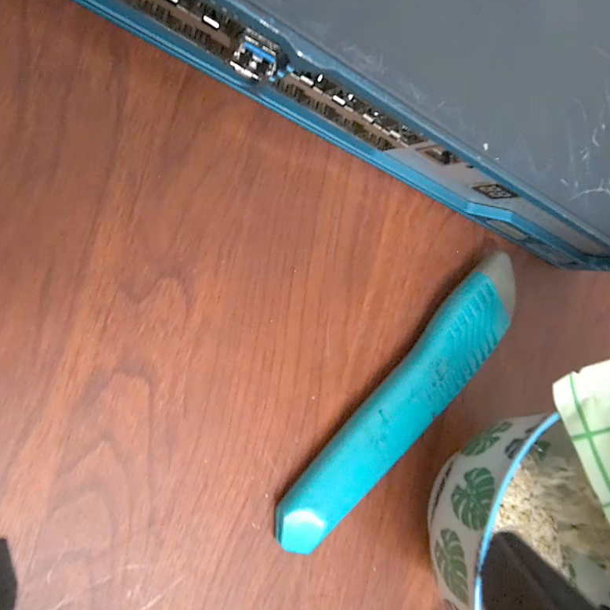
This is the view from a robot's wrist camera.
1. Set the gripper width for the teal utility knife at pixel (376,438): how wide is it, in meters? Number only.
0.027
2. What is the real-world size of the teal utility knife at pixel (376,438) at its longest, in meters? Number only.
0.154
